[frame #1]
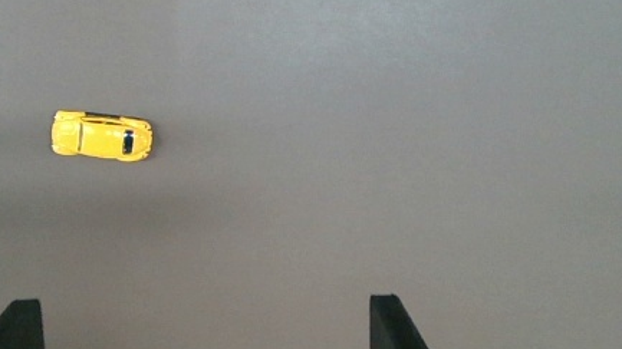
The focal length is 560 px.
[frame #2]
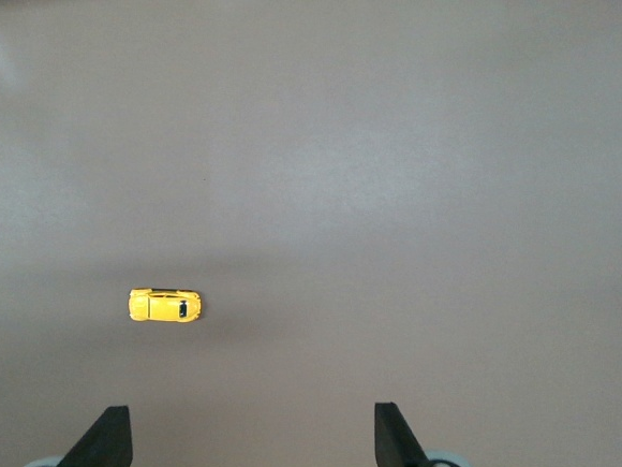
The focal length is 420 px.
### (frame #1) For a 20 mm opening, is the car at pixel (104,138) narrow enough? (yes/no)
No

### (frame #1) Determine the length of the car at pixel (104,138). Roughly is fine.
107 mm

